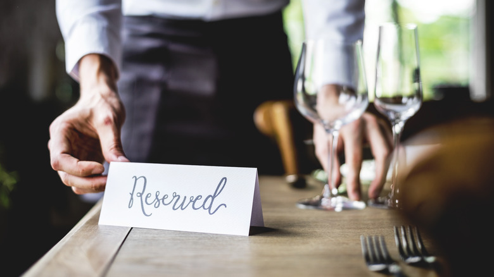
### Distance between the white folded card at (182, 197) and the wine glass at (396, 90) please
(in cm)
34 centimetres

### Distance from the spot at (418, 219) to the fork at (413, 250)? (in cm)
15 centimetres

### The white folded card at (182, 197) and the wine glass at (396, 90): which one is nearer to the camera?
the white folded card

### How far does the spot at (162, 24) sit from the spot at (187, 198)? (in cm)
60 centimetres

